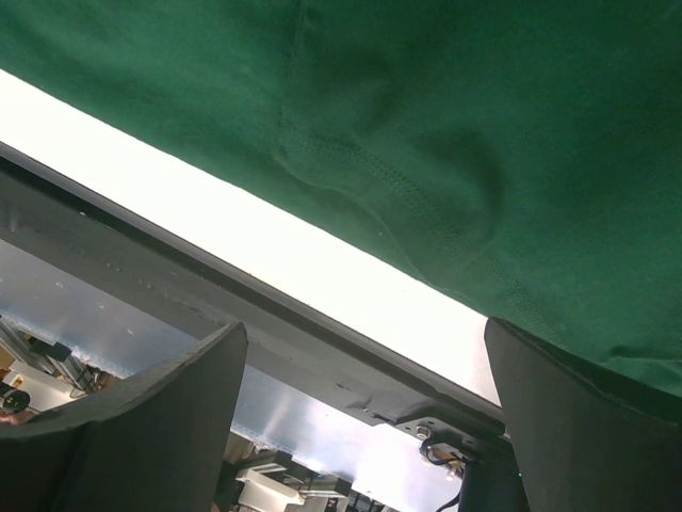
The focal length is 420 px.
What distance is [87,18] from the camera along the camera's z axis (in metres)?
0.15

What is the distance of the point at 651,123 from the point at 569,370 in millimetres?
76

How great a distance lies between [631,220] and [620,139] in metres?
0.03

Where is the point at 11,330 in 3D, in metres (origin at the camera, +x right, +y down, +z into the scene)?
(-0.551, 0.113, 0.684)

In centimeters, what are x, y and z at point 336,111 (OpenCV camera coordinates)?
(-0.2, -5.1, 14.2)

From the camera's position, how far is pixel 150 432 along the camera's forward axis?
8.3 centimetres

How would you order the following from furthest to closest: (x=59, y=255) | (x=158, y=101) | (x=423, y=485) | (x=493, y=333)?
(x=423, y=485), (x=59, y=255), (x=158, y=101), (x=493, y=333)

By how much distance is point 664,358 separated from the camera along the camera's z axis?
0.597 ft

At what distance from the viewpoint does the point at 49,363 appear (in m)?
0.72

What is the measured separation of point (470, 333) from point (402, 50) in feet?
0.56

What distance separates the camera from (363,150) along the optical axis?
15.1cm

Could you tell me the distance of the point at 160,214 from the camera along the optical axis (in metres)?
0.26

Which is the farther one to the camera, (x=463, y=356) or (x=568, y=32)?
(x=463, y=356)

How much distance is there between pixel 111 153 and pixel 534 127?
21.1cm

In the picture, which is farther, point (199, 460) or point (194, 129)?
point (194, 129)

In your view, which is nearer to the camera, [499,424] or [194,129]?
[194,129]

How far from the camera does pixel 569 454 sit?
0.08m

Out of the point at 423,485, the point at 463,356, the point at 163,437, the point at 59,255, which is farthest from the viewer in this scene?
the point at 423,485

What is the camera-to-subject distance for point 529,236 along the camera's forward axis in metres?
0.16

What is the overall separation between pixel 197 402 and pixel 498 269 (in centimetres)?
12.8

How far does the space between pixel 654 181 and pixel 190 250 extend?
25.6cm

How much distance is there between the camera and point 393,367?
1.046 feet

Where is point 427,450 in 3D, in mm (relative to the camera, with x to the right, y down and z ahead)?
(77, 169, 371)
